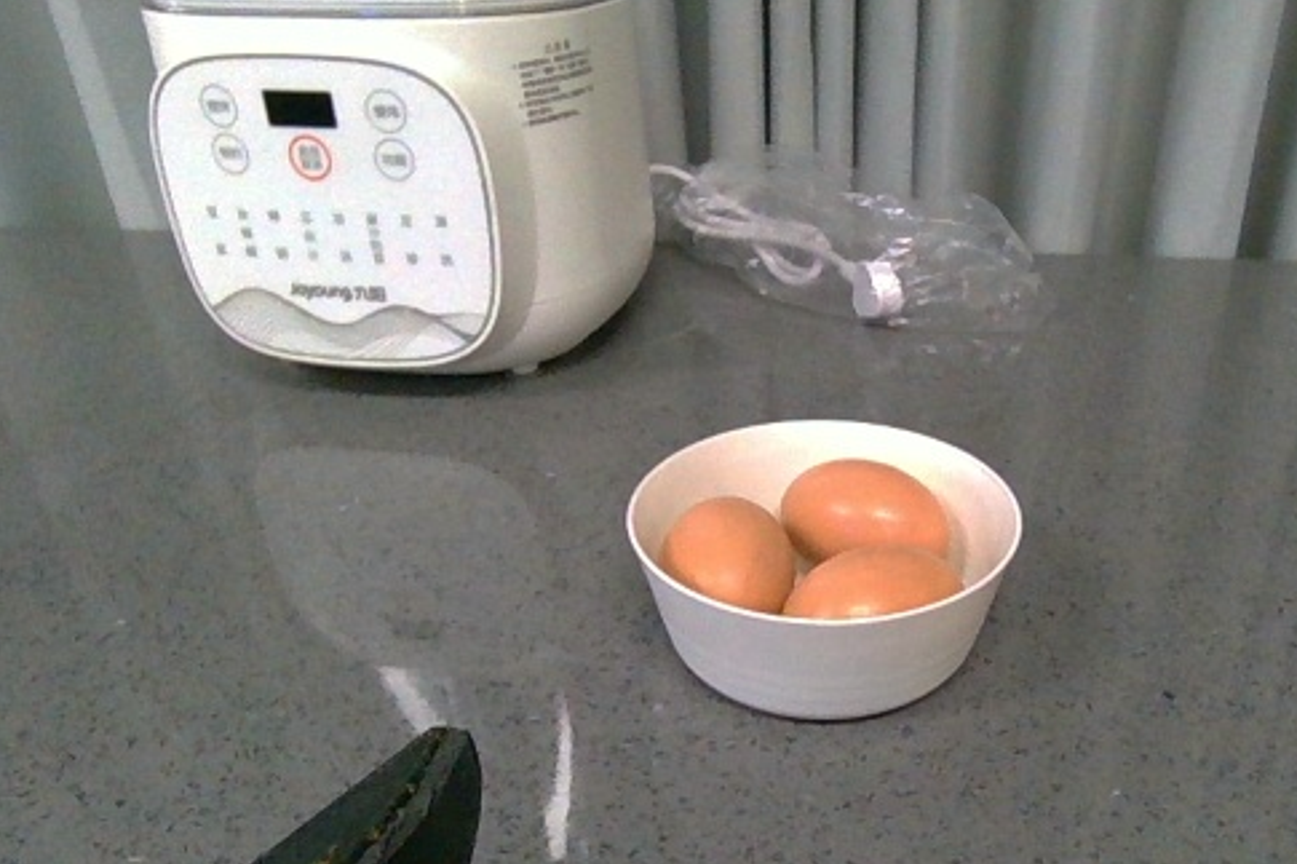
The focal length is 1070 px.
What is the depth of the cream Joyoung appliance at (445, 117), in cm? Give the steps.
True size ≈ 21.5 cm
Edge pixels: (151, 117), (640, 117)
Size in pixels = 640 − 151 = 489 px
Depth = focal length × true size / size in pixels = 1070 × 21.5 / 489 = 47.0 cm
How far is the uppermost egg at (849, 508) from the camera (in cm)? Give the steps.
True size ≈ 5.3 cm
Edge pixels: (782, 510), (942, 507)
Size in pixels = √((942 − 782)² + (510 − 507)²) = 160 px
Depth = focal length × true size / size in pixels = 1070 × 5.3 / 160 = 35.4 cm
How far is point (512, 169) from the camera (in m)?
0.45
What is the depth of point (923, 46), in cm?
66.3
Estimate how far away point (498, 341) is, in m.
0.49
